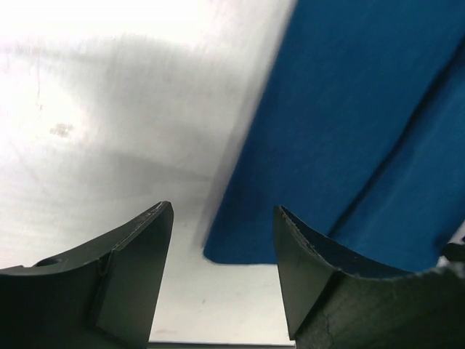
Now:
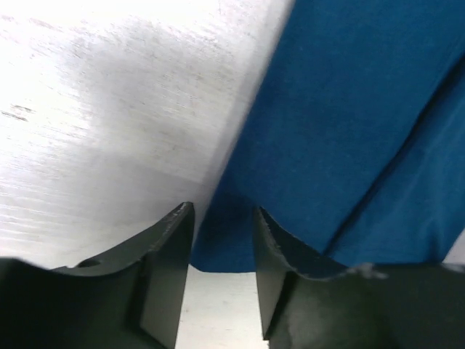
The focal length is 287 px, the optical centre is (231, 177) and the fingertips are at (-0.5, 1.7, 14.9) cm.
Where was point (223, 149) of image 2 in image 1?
[234, 144]
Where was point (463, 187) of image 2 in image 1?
[462, 182]
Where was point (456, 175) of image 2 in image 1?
[453, 170]
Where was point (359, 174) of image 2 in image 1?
[355, 172]
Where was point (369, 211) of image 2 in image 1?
[363, 206]
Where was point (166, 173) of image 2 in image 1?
[177, 168]
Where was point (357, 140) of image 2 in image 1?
[352, 142]
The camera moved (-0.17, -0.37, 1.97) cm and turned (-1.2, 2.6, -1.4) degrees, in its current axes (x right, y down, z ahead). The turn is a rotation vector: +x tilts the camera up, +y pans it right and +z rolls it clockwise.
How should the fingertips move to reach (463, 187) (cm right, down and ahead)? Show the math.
In image 1: (462, 182)
Lens distortion: small
Without the rotation = (462, 182) rotated by (1.2, -2.6, 1.4) degrees = (441, 181)
Parallax in x = 441 - 463 = -22 px
Pixels from centre = 441 - 231 = 210 px
Depth = (focal length · move right - pixels from centre · move ahead) / parallax = (287 · (-0.17) - 210 · 1.97) / (-22) = (-48.79 - 413.7) / (-22) = -462.49 / (-22) = 21.0 cm
Right of the camera ≈ 17.3 cm
Down from the camera ≈ 0.8 cm
Offset = (right, down, depth) - fingertips = (17.3, 0.8, 21.0) - (-0.5, 1.7, 14.9) = (17.8, -0.9, 6.1) cm
Between the fingers? no
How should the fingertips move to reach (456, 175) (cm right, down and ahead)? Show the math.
In image 1: (453, 170)
Lens distortion: small
Without the rotation = (453, 170) rotated by (1.2, -2.6, 1.4) degrees = (433, 169)
Parallax in x = 433 - 456 = -23 px
Pixels from centre = 433 - 231 = 202 px
Depth = (focal length · move right - pixels from centre · move ahead) / parallax = (287 · (-0.17) - 202 · 1.97) / (-23) = (-48.79 - 397.94) / (-23) = -446.73 / (-23) = 19.4 cm
Right of the camera ≈ 15.5 cm
Down from the camera ≈ -0.2 cm
Offset = (right, down, depth) - fingertips = (15.5, -0.2, 19.4) - (-0.5, 1.7, 14.9) = (16.0, -1.9, 4.5) cm
Between the fingers? no
